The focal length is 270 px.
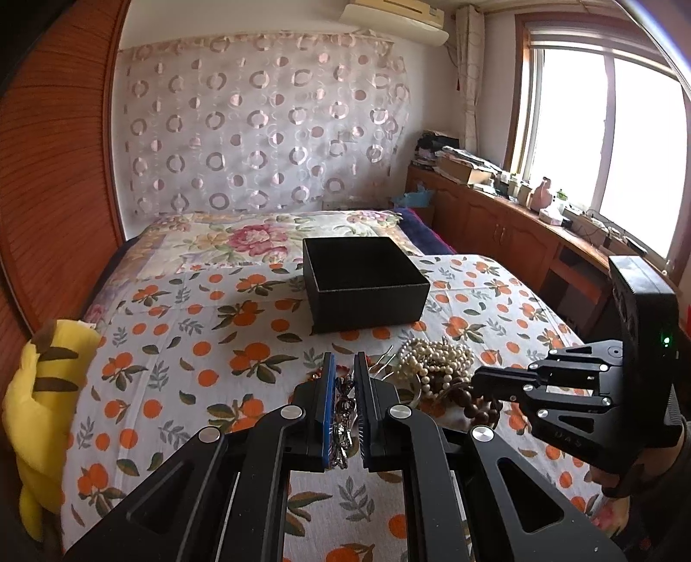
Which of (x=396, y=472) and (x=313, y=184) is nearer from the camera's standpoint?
(x=396, y=472)

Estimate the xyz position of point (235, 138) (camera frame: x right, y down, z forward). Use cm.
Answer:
(-79.5, -113.2, 157.0)

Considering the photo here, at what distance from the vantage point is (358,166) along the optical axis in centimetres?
196.8

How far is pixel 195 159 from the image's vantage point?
1.549m

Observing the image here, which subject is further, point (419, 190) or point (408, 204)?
point (419, 190)

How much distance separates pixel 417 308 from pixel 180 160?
2.040m

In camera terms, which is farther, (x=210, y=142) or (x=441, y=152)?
(x=441, y=152)

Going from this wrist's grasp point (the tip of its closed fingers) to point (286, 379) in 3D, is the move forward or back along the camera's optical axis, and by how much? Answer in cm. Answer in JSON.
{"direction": "forward", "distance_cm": 10.2}

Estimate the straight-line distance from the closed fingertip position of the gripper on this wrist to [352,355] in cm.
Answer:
13.8

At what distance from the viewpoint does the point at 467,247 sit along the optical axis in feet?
5.340

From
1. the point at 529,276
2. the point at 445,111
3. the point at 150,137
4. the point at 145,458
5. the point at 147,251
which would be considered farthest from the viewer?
the point at 445,111

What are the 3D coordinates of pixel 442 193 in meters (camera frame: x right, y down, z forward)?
(0.719, -0.744, 1.784)

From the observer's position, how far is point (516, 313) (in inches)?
13.80

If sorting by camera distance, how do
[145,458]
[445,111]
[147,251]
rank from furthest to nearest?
[445,111], [147,251], [145,458]

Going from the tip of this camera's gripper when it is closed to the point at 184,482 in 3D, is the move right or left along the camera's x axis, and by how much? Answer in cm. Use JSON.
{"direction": "left", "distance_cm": 4.0}

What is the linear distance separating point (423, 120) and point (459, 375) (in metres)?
2.345

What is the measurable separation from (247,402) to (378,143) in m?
2.160

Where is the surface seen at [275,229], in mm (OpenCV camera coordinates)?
(-317, -296, 1162)

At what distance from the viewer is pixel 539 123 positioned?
1252 millimetres

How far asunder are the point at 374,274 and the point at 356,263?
3.1 cm

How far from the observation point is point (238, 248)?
1.006 m

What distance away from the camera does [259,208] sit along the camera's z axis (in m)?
1.953

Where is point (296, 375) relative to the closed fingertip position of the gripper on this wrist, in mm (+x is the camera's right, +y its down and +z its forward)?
(-45, 41, 108)

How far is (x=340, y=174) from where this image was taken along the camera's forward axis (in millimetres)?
1982

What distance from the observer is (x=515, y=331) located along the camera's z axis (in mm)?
315

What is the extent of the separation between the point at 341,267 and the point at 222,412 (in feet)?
0.816

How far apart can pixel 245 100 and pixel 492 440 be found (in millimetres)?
2109
